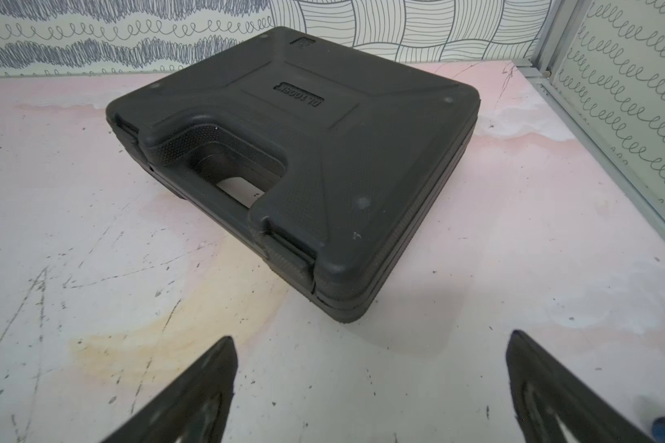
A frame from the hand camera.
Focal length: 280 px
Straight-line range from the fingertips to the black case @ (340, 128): 5 in.
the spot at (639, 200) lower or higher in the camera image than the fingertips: Higher.
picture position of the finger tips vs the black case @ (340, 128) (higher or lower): Lower.
